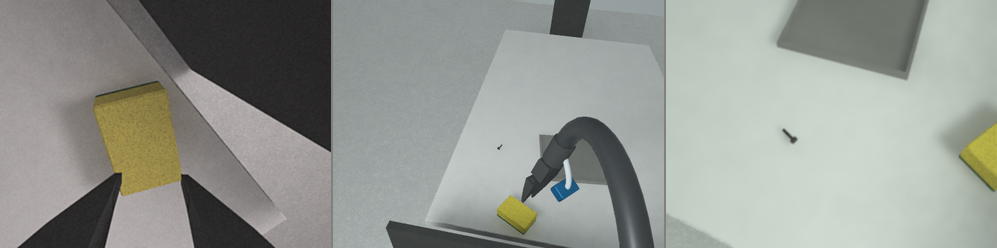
**Question:** How far back from pixel column 322, row 37 is pixel column 216, row 177 along the optical axis? Round it. Answer in a sentence.
**Answer:** Compared with pixel column 322, row 37, pixel column 216, row 177 is farther from the lens by 0.08 metres.

**Question:** How far off is pixel column 288, row 224 from whoever took this picture? Round it. Answer in a sentence.
**Answer:** The distance from the camera to pixel column 288, row 224 is 1.76 metres.

**Question:** please estimate depth for the sponge at column 139, row 136
Round it. Answer in a sentence.
**Answer:** Measured from the camera, the sponge at column 139, row 136 is 0.23 metres away.

**Question:** whats closer to the camera pixel column 10, row 103 or pixel column 262, row 34
Answer in a sentence.
**Answer:** Of pixel column 10, row 103 and pixel column 262, row 34, the one in front from the camera's view is pixel column 10, row 103.

**Question:** In three-dimensional space, how far apart are the sponge at column 139, row 136 and pixel column 322, row 37? Round it. Answer in a sentence.
**Answer:** The estimated distance from pixel column 322, row 37 to the sponge at column 139, row 136 is 0.20 metres.

**Question:** Depth of pixel column 220, row 118 from the viewer? Round it. Answer in a sentence.
**Answer:** The scene depth at pixel column 220, row 118 is 1.27 metres.

**Question:** Tell me how far into the scene pixel column 283, row 164 sits, measured from the camera. Round it. Answer in a sentence.
**Answer:** Pixel column 283, row 164 appears at a camera distance of 1.51 metres.

